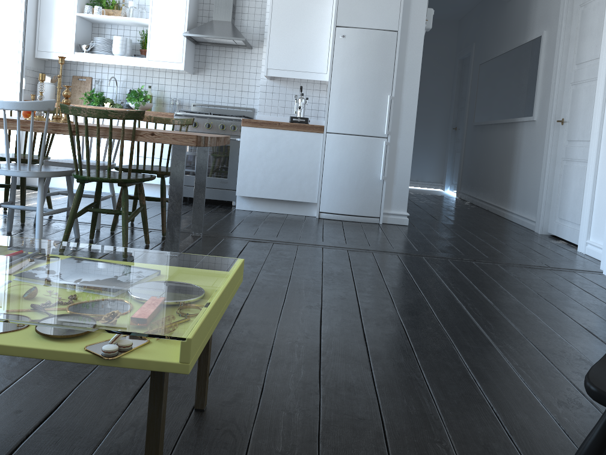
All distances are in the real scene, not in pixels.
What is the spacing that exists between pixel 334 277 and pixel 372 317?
626 mm

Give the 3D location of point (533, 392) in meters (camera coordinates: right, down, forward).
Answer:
(0.75, 0.53, 1.80)

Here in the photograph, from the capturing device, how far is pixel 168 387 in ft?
5.29

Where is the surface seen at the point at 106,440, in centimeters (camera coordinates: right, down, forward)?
(-47, 50, 133)

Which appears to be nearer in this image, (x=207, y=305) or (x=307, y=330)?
(x=307, y=330)

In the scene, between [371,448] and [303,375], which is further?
[303,375]

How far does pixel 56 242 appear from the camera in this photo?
494 centimetres

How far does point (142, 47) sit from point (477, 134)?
4880mm

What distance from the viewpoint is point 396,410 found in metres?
1.60

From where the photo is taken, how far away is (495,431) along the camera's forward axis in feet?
5.05

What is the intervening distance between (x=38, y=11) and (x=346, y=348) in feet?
16.8

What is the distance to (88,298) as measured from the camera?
7769 millimetres

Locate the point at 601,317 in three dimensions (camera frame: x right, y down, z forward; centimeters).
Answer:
(148, 44, 269)

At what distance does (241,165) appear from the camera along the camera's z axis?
501cm

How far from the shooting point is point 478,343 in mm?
2184

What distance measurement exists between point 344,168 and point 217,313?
3.88m

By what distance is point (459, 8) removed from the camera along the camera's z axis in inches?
331

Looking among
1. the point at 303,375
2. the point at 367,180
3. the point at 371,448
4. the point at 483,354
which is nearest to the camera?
the point at 371,448

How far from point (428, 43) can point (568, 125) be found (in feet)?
16.5

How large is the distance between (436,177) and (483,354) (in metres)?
8.04

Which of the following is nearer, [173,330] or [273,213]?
[273,213]

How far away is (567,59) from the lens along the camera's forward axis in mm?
5016

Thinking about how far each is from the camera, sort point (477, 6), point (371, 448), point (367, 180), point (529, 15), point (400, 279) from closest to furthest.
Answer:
1. point (371, 448)
2. point (400, 279)
3. point (367, 180)
4. point (529, 15)
5. point (477, 6)
